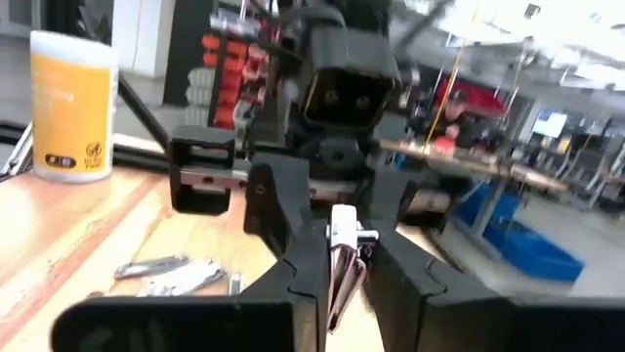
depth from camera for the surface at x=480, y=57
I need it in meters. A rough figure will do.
4.77 m
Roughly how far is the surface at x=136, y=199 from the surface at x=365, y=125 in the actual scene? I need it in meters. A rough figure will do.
0.44 m
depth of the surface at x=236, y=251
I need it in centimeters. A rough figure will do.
44 cm
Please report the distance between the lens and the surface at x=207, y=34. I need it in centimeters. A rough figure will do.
243 cm
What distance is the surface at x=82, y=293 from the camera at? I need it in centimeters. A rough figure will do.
31 cm
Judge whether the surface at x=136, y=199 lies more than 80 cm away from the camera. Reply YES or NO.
NO
